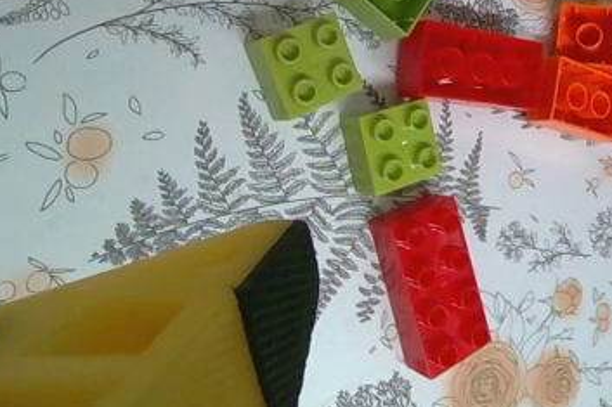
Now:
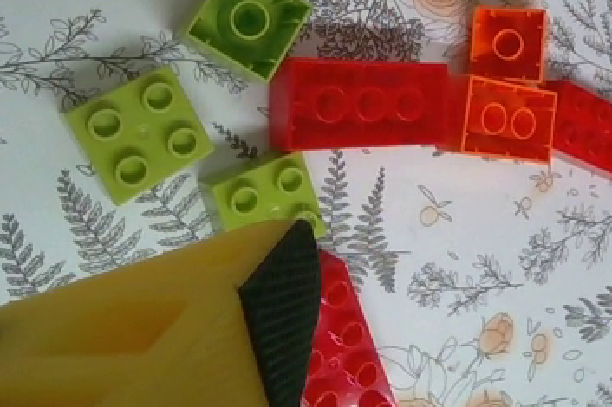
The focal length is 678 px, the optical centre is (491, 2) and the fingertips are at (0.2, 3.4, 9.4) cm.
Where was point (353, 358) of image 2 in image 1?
[459, 282]
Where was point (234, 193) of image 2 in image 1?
[376, 124]
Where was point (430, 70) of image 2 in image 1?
[529, 46]
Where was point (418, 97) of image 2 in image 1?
[519, 68]
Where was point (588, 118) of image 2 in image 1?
out of view
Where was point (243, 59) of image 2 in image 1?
[390, 15]
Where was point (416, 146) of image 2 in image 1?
[514, 111]
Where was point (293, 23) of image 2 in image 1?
out of view
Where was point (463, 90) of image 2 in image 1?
[553, 69]
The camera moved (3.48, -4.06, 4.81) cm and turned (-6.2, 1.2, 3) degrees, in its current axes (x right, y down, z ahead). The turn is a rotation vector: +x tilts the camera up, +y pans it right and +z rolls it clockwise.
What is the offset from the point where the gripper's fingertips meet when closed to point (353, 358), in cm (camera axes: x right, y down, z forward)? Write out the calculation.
In image 1: (459, 282)
Lens distortion: small
Without the rotation = (459, 282) rotated by (6.2, -1.2, -3) degrees = (459, 201)
Disparity in y = 201 - 358 = -157 px
Pixels from centre = 201 - 2 = 199 px
Depth = (focal length * move down - pixels from centre * move ahead) / disparity = (678 * (-4.06) - 199 * 4.81) / (-157) = (-2752.68 - 957.19) / (-157) = -3709.87 / (-157) = 23.6 cm
Right of the camera = (x - centre x) * depth / focal length = (353 - 491) * 23.6 / 678 = -4.8 cm
Down from the camera = (y - centre y) * depth / focal length = (358 - 2) * 23.6 / 678 = 12.4 cm
From the fingertips = (right, down, depth) - fingertips = (-4.8, 12.4, 23.6) - (0.2, 3.4, 9.4) = (-5.0, 9.0, 14.2) cm
Between the fingers? no
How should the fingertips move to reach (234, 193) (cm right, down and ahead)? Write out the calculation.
In image 1: (376, 124)
Lens distortion: small
Without the rotation = (376, 124) rotated by (6.2, -1.2, -3) degrees = (368, 56)
Disparity in y = 56 - 193 = -137 px
Pixels from centre = 56 - 2 = 54 px
Depth = (focal length * move down - pixels from centre * move ahead) / disparity = (678 * (-4.06) - 54 * 4.81) / (-137) = (-2752.68 - 259.74) / (-137) = -3012.42 / (-137) = 22.0 cm
Right of the camera = (x - centre x) * depth / focal length = (234 - 491) * 22.0 / 678 = -8.3 cm
Down from the camera = (y - centre y) * depth / focal length = (193 - 2) * 22.0 / 678 = 6.2 cm
From the fingertips = (right, down, depth) - fingertips = (-8.3, 6.2, 22.0) - (0.2, 3.4, 9.4) = (-8.5, 2.8, 12.6) cm
Between the fingers? no
